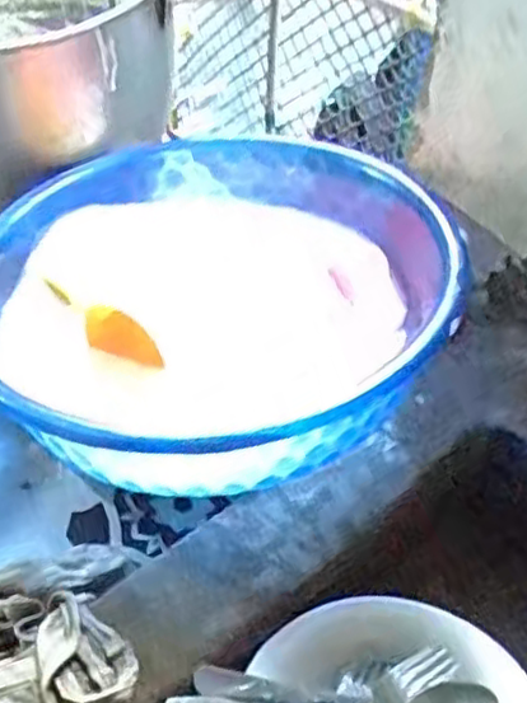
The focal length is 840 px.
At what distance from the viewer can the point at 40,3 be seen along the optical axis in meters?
0.897

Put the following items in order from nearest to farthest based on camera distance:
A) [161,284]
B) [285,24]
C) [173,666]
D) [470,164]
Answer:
[173,666], [470,164], [161,284], [285,24]

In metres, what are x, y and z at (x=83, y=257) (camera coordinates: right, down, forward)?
(-0.150, -0.078, 0.696)

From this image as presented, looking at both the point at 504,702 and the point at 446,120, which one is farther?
the point at 446,120

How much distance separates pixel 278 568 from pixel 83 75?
0.422 metres

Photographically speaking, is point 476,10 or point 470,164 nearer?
point 476,10

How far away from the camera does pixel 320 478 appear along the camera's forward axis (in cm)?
55.3

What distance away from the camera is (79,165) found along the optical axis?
0.710 meters

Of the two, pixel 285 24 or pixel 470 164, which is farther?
pixel 285 24

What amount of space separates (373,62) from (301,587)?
0.469 meters

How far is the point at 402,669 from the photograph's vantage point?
1.654ft

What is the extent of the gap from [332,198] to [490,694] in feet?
1.274

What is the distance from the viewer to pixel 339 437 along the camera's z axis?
531 millimetres

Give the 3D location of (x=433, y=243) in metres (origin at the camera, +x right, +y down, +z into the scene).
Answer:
(0.127, -0.081, 0.649)

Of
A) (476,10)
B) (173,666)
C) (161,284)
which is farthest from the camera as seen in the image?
(161,284)

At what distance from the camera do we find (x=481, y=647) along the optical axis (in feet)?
1.672

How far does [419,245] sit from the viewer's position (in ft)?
2.152

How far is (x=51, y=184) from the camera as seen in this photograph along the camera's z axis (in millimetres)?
703

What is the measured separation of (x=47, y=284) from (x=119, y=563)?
0.250 meters

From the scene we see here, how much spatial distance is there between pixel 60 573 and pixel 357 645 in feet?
0.621

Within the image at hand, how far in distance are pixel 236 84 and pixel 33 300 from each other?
35.4 centimetres

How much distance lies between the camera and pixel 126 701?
441mm

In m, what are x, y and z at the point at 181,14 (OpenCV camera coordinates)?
(-0.083, -0.337, 0.864)
